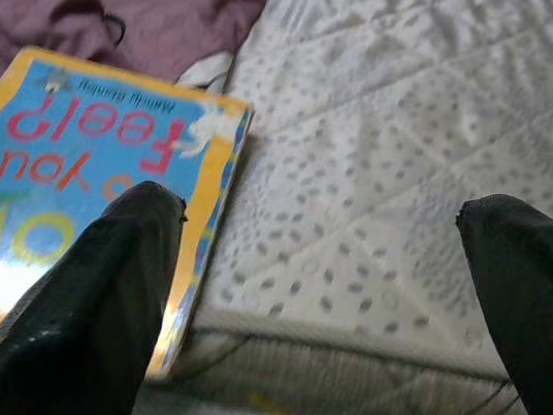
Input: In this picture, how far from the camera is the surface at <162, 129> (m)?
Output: 0.282
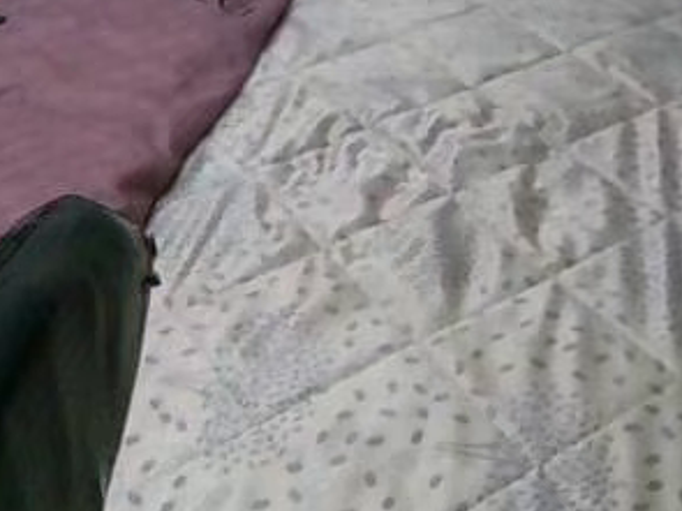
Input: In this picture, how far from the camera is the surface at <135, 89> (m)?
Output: 0.671
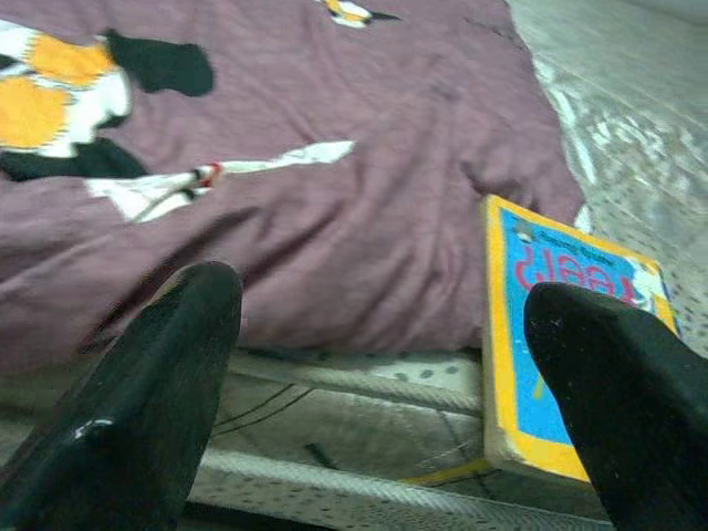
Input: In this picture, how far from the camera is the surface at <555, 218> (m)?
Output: 0.378
